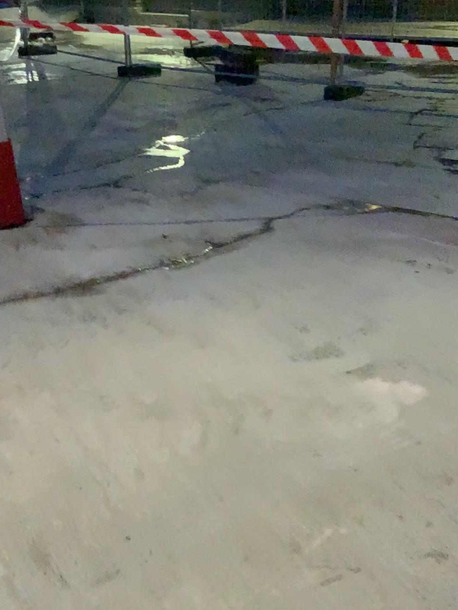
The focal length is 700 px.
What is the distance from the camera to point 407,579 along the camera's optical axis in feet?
5.97

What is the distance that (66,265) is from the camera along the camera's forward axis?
3830mm

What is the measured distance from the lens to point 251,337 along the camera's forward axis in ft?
10.1

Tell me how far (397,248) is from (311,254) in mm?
515

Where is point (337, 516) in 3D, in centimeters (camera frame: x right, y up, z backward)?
(32, -62, -204)

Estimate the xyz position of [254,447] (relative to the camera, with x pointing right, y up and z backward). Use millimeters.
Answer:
(88, -480, -2369)

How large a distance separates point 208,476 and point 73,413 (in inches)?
24.2

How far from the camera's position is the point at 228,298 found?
346 centimetres

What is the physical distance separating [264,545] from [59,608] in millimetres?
560

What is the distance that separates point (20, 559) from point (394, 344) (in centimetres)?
175

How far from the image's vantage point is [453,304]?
11.0ft

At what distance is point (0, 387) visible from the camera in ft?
8.89

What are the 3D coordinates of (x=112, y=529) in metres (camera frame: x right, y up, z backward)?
(-0.33, -0.64, -2.00)

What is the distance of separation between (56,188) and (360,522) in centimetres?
365

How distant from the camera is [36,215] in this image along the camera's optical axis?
4.58 metres

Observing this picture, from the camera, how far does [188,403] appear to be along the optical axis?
262 centimetres

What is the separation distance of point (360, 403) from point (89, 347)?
3.85 feet

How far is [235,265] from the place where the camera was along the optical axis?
3.86 meters
